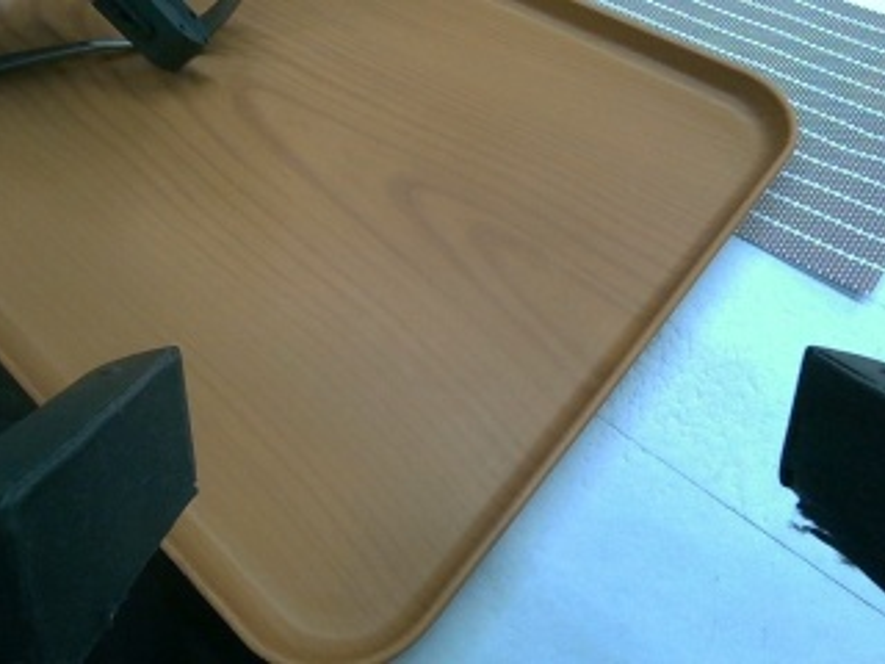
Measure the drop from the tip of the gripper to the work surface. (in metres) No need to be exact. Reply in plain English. The tool tip's height over the work surface is 0.08 meters.
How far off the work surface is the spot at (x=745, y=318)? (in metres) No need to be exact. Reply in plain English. The spot at (x=745, y=318) is 0.00 meters above the work surface.
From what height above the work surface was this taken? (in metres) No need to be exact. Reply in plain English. The lens's height over the work surface is 0.18 meters.
